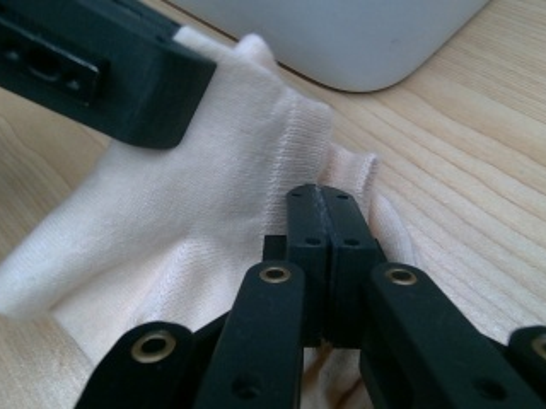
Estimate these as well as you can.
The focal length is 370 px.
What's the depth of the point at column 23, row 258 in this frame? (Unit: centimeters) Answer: Measured from the camera, the point at column 23, row 258 is 8cm away.
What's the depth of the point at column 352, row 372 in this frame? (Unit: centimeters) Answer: Measured from the camera, the point at column 352, row 372 is 8cm away.
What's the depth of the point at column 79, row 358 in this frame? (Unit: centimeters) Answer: Measured from the camera, the point at column 79, row 358 is 11cm away.
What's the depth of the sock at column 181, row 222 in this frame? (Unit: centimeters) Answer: Measured from the camera, the sock at column 181, row 222 is 8cm away.
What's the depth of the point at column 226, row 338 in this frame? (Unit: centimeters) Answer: Measured from the camera, the point at column 226, row 338 is 5cm away.
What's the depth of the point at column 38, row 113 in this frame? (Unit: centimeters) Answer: Measured from the camera, the point at column 38, row 113 is 17cm away.
